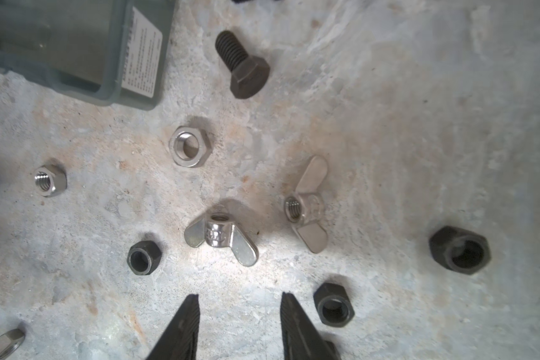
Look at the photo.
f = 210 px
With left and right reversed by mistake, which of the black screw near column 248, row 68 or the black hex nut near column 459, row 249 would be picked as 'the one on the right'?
the black screw

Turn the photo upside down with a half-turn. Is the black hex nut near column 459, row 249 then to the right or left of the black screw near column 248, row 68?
left

